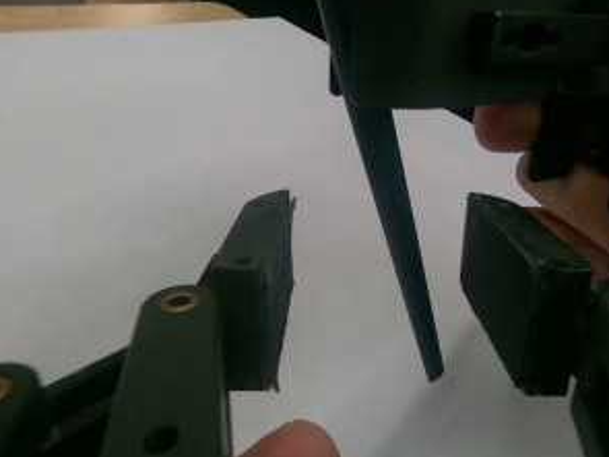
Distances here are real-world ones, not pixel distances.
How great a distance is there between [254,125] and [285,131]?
0.076ft

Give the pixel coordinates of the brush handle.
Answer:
(393, 214)

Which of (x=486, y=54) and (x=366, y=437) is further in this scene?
(x=366, y=437)

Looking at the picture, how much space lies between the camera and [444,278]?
10.19 inches

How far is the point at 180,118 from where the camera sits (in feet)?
1.033

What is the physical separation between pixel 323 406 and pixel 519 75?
14.5 cm

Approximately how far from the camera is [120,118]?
297mm

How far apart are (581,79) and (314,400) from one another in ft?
0.487

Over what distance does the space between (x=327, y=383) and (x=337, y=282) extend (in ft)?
0.196

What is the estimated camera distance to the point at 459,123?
43.1 cm

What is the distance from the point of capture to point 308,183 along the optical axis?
29.6 centimetres

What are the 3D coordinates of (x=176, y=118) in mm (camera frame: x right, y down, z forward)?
(-87, -75, 314)

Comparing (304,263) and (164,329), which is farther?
(304,263)

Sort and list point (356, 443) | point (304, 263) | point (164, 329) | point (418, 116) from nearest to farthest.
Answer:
point (164, 329), point (356, 443), point (304, 263), point (418, 116)

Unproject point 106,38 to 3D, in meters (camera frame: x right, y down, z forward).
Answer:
(-0.163, -0.157, 0.378)

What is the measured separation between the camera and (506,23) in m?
0.072

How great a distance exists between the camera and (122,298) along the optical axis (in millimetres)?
196

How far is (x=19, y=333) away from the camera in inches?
6.85
